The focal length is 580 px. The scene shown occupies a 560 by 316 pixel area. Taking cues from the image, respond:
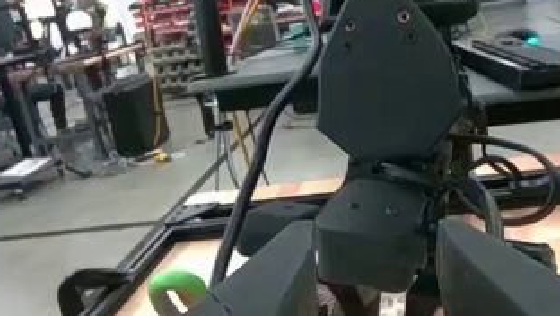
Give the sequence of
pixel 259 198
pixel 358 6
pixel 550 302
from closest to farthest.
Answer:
pixel 550 302 < pixel 358 6 < pixel 259 198

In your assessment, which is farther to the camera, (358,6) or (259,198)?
(259,198)

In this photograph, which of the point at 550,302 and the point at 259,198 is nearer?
the point at 550,302

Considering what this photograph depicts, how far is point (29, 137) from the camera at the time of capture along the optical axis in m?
4.480

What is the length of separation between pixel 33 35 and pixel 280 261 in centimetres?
496.7

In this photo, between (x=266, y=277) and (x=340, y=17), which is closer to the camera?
(x=266, y=277)

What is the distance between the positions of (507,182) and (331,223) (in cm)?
49.9

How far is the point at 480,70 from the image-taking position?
42.71 inches

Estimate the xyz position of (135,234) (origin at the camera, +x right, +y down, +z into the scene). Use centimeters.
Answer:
(-73.6, 39.1, 307.4)

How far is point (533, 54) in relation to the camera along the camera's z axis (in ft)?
3.311

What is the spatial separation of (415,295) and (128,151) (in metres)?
4.398

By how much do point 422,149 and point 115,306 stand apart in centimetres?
46.0

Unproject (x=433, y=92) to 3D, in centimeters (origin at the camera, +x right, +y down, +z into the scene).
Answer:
(6.6, -2.8, 24.3)

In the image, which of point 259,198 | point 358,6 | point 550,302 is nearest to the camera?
point 550,302

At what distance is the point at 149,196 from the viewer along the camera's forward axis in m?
3.618

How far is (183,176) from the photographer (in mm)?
3895

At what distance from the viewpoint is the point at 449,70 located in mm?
240

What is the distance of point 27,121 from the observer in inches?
175.14

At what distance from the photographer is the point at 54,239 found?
3208 mm

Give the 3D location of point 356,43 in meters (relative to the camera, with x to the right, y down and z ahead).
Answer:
(0.034, -0.050, 0.251)

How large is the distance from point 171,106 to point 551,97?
461.2 cm

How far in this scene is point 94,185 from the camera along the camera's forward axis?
13.277 feet

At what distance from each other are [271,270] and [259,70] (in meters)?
1.026
